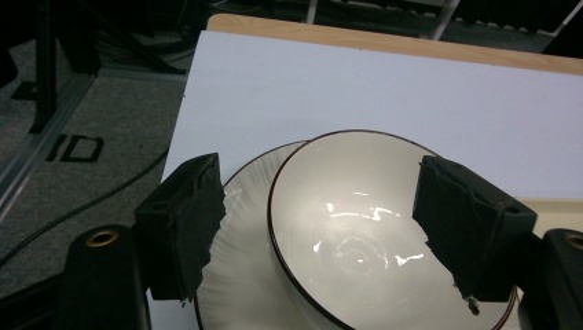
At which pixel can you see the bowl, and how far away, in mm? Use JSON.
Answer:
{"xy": [371, 241], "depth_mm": 199}

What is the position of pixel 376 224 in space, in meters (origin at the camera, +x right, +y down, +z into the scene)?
(0.057, 0.040, 0.201)

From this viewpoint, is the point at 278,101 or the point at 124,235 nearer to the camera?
the point at 124,235

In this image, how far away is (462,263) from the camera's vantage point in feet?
0.256

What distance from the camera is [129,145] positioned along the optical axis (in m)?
1.094

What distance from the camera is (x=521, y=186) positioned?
0.271 m

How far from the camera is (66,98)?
119.5cm

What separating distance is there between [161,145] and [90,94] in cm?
43.1

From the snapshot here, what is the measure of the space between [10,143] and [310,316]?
52.60 inches

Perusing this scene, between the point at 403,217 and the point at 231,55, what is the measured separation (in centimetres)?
25.3

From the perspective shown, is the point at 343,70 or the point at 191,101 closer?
the point at 191,101

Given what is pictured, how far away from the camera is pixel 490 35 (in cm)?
216.3

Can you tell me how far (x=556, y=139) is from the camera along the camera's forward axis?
1.075 feet

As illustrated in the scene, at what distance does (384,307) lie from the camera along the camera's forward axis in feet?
0.567

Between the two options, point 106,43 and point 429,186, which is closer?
point 429,186

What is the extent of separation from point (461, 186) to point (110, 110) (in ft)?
4.504

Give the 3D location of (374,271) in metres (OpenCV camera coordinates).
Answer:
(0.053, 0.068, 0.189)

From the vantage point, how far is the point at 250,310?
0.163 metres
